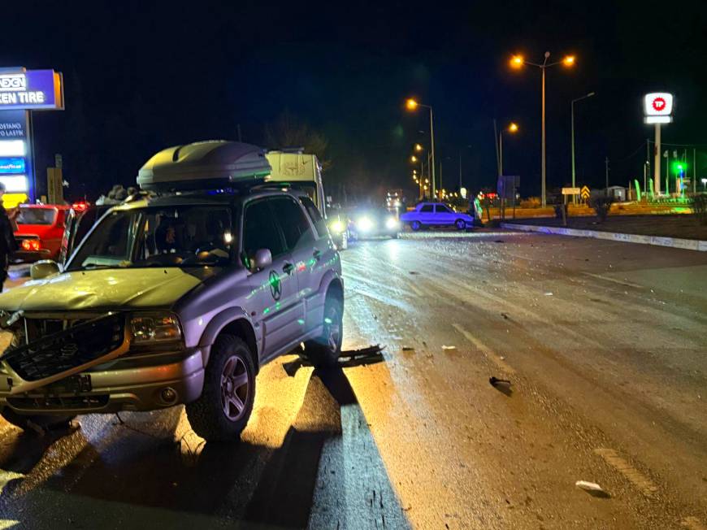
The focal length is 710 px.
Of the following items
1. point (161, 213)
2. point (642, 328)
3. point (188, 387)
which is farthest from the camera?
point (642, 328)

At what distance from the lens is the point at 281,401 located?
653 centimetres

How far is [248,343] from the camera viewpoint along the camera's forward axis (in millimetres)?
5723

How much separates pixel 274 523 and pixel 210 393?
1.30m

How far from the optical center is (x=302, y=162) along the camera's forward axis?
1878 cm

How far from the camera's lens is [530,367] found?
761 cm

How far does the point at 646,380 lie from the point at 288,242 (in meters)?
3.77

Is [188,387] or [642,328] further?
[642,328]

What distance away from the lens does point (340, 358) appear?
8.15 m

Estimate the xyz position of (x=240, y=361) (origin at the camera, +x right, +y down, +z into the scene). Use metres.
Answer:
(-0.88, 0.74, 5.50)

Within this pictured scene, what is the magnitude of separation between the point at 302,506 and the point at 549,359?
14.7 feet

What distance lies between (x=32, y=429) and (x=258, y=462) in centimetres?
205

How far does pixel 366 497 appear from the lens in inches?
172

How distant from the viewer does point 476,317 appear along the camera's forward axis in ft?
35.6

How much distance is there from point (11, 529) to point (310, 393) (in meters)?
3.15

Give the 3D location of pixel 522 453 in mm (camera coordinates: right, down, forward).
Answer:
(1202, 1347, 5074)

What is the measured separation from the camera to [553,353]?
832cm

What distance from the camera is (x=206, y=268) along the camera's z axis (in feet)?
18.3

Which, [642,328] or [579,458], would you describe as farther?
[642,328]

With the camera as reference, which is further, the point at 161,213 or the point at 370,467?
the point at 161,213

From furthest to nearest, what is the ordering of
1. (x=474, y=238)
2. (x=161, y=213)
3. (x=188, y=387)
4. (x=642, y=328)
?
(x=474, y=238), (x=642, y=328), (x=161, y=213), (x=188, y=387)

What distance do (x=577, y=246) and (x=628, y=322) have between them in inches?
589

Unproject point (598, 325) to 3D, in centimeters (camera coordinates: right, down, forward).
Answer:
(347, 86, 1007)
